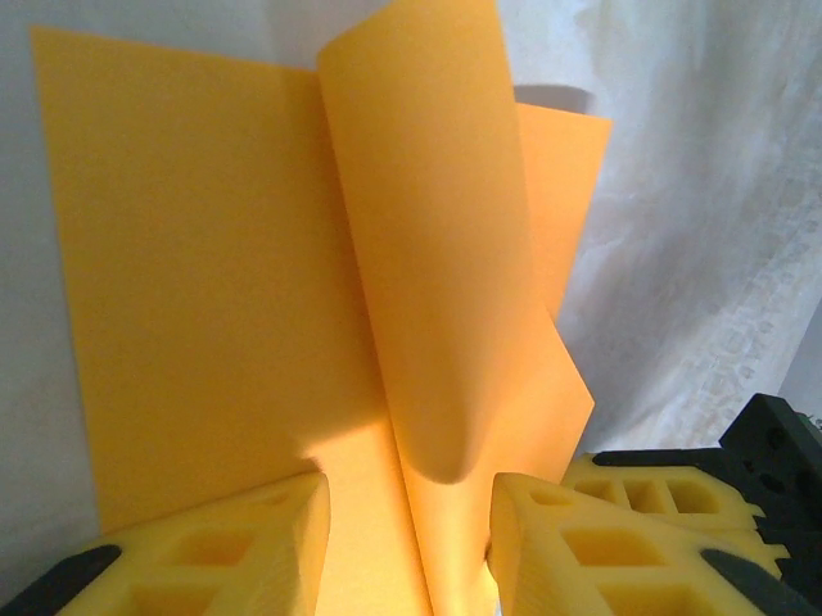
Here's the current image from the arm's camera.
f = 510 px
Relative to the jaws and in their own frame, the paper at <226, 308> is 1.0 inches left, 1.7 inches up and 0.3 inches back.
